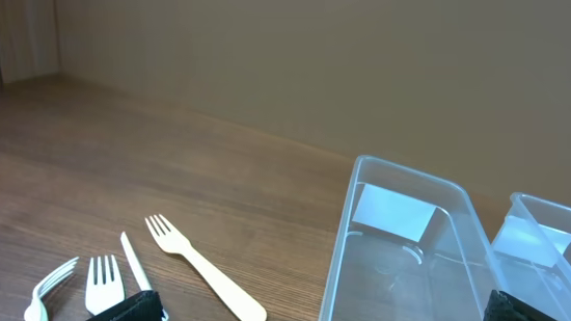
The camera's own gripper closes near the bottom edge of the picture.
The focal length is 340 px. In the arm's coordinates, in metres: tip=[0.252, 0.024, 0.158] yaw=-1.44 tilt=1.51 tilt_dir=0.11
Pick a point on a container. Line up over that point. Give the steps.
Container: pixel (564, 275)
Where the gripper would land: below the picture
Offset right in the picture ≈ 0.272 m
Offset up in the picture ≈ 0.178 m
Picture right, in the arm's axes = (cos(yaw), sin(yaw)) = (cos(-1.44), sin(-1.44)) = (0.130, -0.991)
Picture up, in the arm's axes = (-sin(yaw), cos(yaw)) = (0.991, 0.130)
Move = offset right * picture right + offset up * picture up = 0.272 * (0.130, -0.991) + 0.178 * (0.991, 0.130) = (0.212, -0.246) m
New position = tip + move = (0.252, 0.024) + (0.212, -0.246) = (0.464, -0.222) m
Length of the move = sqrt(0.212^2 + (-0.246)^2) = 0.325 m
Lined up before moving (within 0.02 m)? 0.325 >= 0.02, so no
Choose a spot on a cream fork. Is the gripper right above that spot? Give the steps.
Cream fork: pixel (171, 240)
Where the gripper would land: below the picture
Offset right in the picture ≈ -0.111 m
Offset up in the picture ≈ 0.195 m
Picture right, in the arm's axes = (cos(yaw), sin(yaw)) = (cos(-1.44), sin(-1.44)) = (0.130, -0.991)
Picture up, in the arm's axes = (-sin(yaw), cos(yaw)) = (0.991, 0.130)
Move = offset right * picture right + offset up * picture up = -0.111 * (0.130, -0.991) + 0.195 * (0.991, 0.130) = (0.179, 0.135) m
New position = tip + move = (0.252, 0.024) + (0.179, 0.135) = (0.431, 0.159) m
Length of the move = sqrt(0.179^2 + 0.135^2) = 0.224 m
Lined up (within 0.02 m)? 0.224 >= 0.02, so no
